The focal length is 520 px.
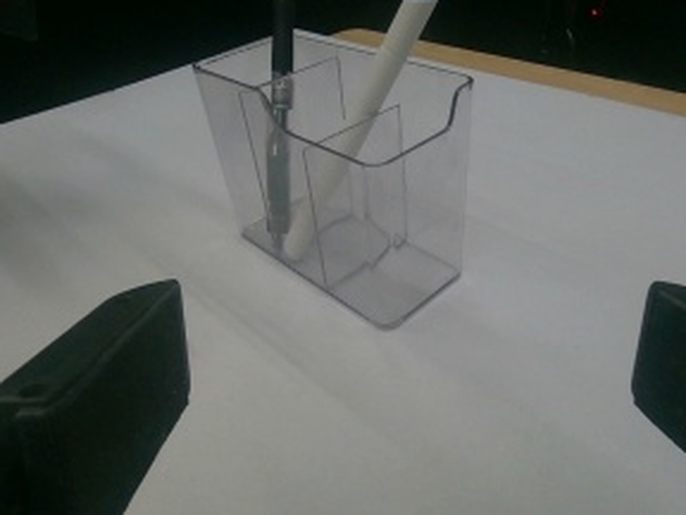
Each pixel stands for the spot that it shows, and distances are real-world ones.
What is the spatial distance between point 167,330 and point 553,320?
20.1 cm

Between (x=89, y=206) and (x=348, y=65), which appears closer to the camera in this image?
(x=348, y=65)

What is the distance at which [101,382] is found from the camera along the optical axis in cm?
6.4

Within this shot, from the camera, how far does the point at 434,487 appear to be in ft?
0.592

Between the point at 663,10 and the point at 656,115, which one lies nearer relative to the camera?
the point at 656,115

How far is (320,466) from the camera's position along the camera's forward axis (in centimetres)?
19.1

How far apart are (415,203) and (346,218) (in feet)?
0.095

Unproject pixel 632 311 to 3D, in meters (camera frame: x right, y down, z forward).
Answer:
(0.135, 0.025, 0.238)

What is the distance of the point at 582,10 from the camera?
1.829m

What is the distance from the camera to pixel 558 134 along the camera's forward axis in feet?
1.258

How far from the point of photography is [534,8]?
4.995ft

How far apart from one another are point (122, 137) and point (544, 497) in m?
0.424

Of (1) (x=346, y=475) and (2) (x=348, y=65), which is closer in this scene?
(1) (x=346, y=475)

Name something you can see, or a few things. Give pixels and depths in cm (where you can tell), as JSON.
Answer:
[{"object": "black pen", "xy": [279, 101]}, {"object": "white pen", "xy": [372, 96], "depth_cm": 23.4}, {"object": "holder", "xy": [348, 172], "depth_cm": 19.9}]

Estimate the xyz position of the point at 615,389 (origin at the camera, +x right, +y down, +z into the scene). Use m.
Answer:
(0.110, 0.054, 0.205)

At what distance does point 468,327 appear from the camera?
0.239 metres

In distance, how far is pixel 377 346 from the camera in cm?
23.6

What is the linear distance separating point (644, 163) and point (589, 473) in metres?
0.241
